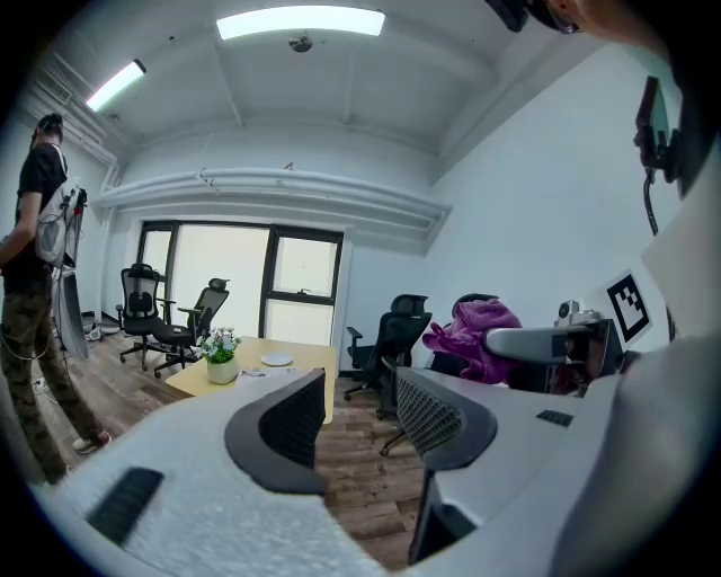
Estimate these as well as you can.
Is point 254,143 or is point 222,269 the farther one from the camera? point 222,269
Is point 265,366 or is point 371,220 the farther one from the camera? point 371,220
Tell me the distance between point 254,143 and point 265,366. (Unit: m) 2.47
